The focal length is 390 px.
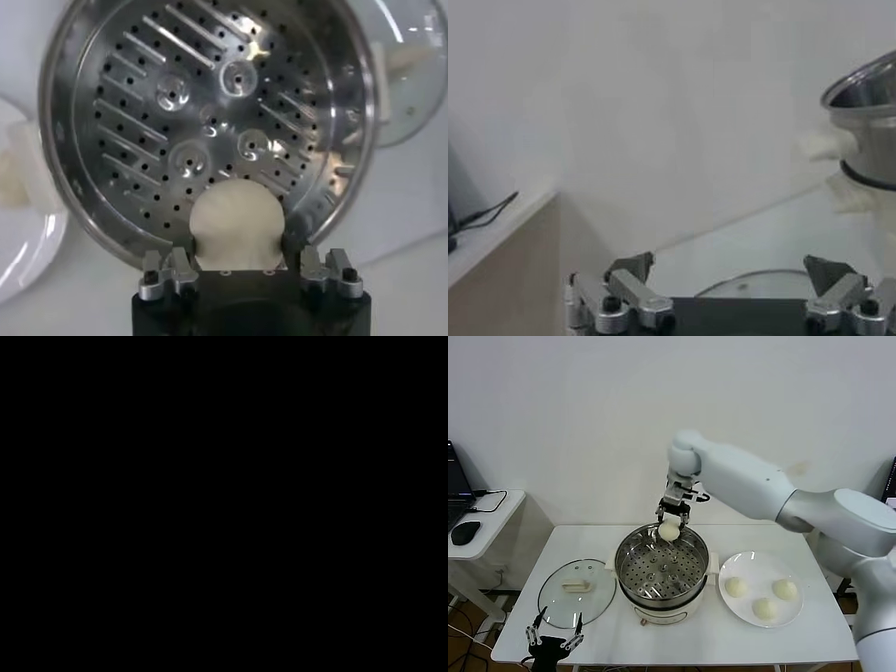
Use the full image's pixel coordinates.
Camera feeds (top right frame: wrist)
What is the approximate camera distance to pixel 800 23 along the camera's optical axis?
0.622m

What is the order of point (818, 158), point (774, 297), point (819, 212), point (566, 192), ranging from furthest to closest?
point (566, 192) > point (819, 212) > point (774, 297) > point (818, 158)

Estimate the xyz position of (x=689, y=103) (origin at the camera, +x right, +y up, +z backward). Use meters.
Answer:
(0.033, 0.114, -0.697)

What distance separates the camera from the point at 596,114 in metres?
0.732

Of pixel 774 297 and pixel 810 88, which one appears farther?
pixel 810 88

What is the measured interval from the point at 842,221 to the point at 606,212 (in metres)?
0.441

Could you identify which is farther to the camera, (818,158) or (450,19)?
(450,19)

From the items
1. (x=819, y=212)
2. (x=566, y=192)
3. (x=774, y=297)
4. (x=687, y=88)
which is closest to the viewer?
(x=774, y=297)

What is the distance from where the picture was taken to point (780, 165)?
0.701 m

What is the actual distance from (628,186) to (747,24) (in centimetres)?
36.6

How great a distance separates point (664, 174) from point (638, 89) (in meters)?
0.164

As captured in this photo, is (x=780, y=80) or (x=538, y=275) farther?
(x=538, y=275)

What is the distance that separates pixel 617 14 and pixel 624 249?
0.445 meters

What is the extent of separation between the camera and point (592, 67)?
0.707 meters

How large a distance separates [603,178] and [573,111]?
0.137 m

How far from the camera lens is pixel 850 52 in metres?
0.622

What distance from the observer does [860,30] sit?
0.609m

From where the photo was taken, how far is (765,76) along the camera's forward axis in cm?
65.9

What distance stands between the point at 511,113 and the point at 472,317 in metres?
0.474

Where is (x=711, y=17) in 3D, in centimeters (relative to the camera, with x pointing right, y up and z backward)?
(6.6, 25.1, -64.6)

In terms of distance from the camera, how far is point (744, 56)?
0.655m

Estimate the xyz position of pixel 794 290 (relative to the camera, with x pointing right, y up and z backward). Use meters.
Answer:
(0.156, -0.156, -0.484)

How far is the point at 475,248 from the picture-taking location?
593 millimetres
